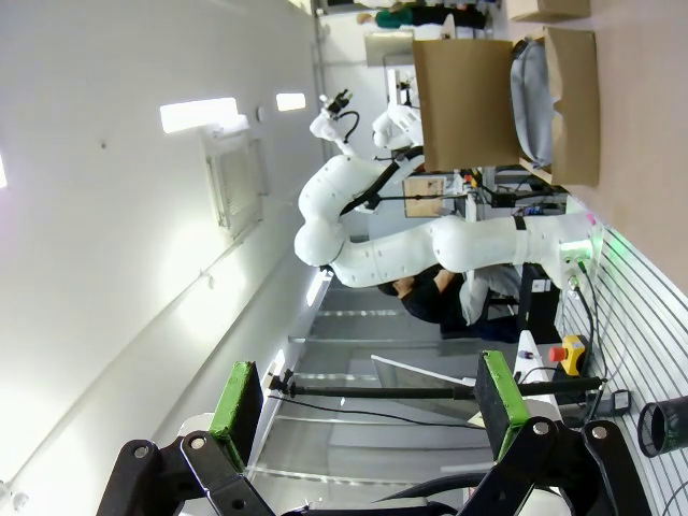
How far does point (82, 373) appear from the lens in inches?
60.82

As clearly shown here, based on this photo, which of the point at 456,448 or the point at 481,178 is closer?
the point at 481,178

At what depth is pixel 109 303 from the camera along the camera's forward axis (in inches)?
69.50

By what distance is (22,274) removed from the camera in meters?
1.25

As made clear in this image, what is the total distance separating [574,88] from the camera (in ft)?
1.50

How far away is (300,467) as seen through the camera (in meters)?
3.31

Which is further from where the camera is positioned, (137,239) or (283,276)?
(283,276)

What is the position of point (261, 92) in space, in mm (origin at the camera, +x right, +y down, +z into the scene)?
(-809, -1717, 3580)

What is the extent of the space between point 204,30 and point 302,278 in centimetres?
291.5

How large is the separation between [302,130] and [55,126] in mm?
3665

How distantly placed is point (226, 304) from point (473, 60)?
8.683ft

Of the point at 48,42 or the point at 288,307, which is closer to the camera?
the point at 48,42

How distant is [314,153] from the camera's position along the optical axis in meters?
5.28

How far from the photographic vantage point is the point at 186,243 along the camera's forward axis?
244.4 centimetres

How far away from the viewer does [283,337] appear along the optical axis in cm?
396.5

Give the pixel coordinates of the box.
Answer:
(489, 102)

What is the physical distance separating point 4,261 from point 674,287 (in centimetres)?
202.8

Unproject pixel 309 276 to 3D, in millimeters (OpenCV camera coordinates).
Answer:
(-422, 132, 4813)
